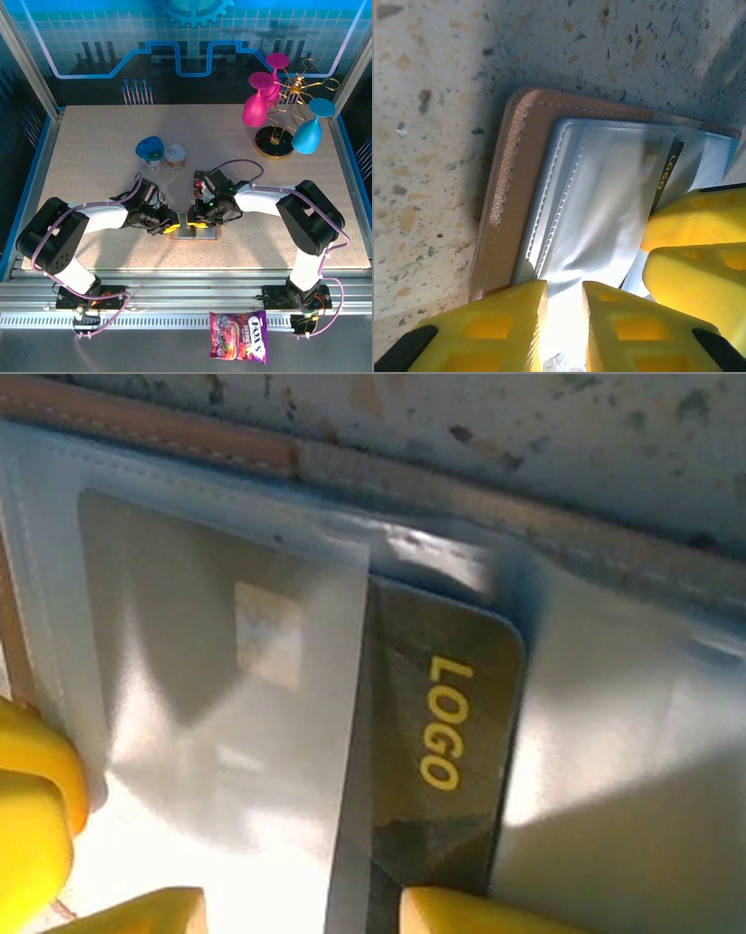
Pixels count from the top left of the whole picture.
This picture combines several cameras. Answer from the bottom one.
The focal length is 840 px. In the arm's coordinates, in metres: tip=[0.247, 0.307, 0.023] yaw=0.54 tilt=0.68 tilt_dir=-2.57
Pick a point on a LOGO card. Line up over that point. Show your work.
LOGO card: at (438, 737)
Spot straight below the gripper: (352, 883)
Error right in the image ≈ 0.010 m
Error up in the image ≈ 0.025 m
Image right, in the arm's axes = (cos(yaw), sin(yaw)) = (cos(0.54), sin(0.54)) = (0.858, 0.514)
Image up, in the arm's axes = (-sin(yaw), cos(yaw)) = (-0.514, 0.858)
Move = error right · image right + error up · image up = 0.010 · (0.858, 0.514) + 0.025 · (-0.514, 0.858) = (-0.004, 0.027) m
New position = tip + move = (0.247, 0.307) + (-0.004, 0.027) = (0.243, 0.334) m
Distance to move = √((-0.004)² + 0.027²) = 0.027 m
Lined up before the move (within 0.02 m)? 0.027 ≥ 0.02, so no
